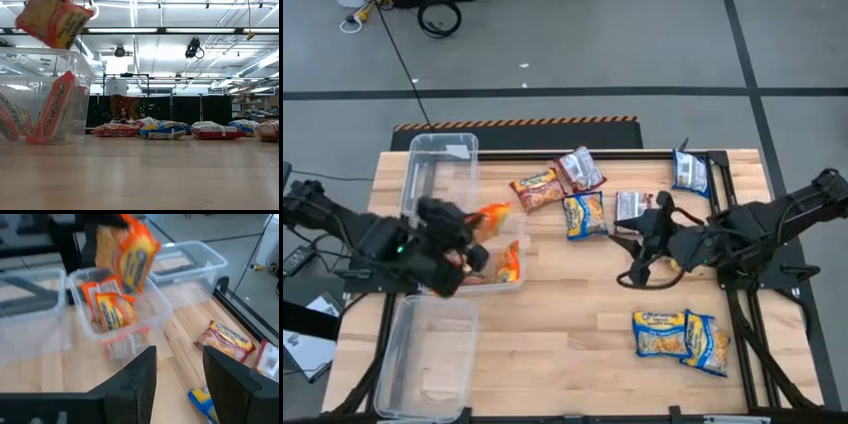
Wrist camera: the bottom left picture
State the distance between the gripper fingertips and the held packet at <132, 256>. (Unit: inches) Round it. approximately 9 in
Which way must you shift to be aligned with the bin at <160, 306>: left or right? left
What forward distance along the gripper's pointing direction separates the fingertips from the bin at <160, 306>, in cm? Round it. approximately 33 cm
